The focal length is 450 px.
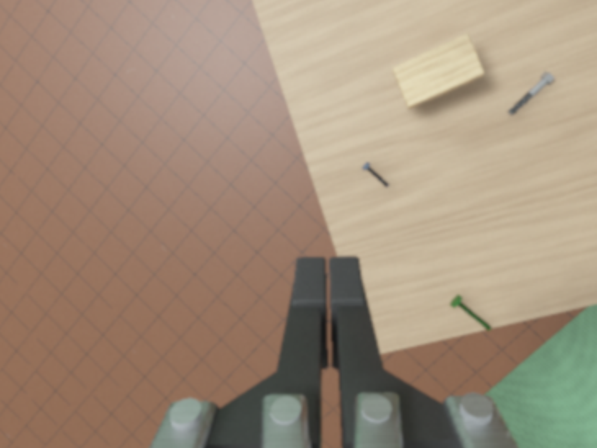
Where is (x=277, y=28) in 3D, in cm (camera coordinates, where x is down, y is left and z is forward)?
(-16.7, 1.8, 37.0)

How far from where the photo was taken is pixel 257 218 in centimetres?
40.7

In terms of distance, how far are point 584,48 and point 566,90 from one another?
0.033 metres

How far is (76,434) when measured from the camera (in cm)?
50.0

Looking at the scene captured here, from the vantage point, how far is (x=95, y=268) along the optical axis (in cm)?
45.8

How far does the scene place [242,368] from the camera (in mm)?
438

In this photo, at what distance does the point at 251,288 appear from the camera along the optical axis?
42.1 centimetres

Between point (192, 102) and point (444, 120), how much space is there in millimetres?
221

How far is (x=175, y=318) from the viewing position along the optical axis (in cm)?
44.6

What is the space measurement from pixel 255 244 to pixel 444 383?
0.206m

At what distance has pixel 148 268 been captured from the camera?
443 mm

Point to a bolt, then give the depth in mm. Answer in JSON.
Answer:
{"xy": [375, 174], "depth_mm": 368}

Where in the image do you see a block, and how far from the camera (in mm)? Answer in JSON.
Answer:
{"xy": [439, 71], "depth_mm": 316}

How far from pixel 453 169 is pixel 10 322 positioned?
474 mm

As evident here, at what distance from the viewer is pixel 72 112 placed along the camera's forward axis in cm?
43.2

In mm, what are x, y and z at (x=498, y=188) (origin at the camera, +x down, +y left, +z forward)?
(-29, -162, 351)
